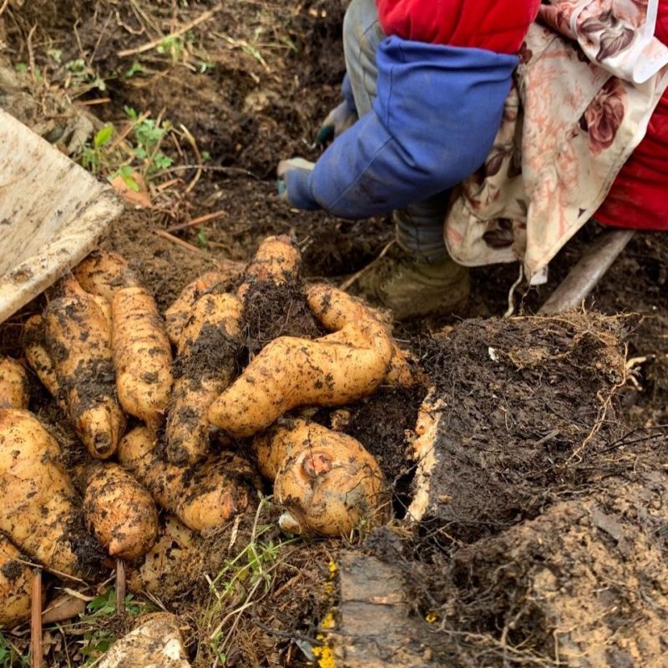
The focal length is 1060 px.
Prompt: Along the viewing direction, how far away is the wooden stake near 587,272? (in feet)
Response: Roughly 4.4 feet

Prompt: At what distance from the camera does the elongated root tuber near 306,375 appear? (in feet)
Response: Roughly 3.6 feet

Prompt: I need to know: is point 583,538 nearer the camera than point 21,64 is? Answer yes or no.
Response: Yes

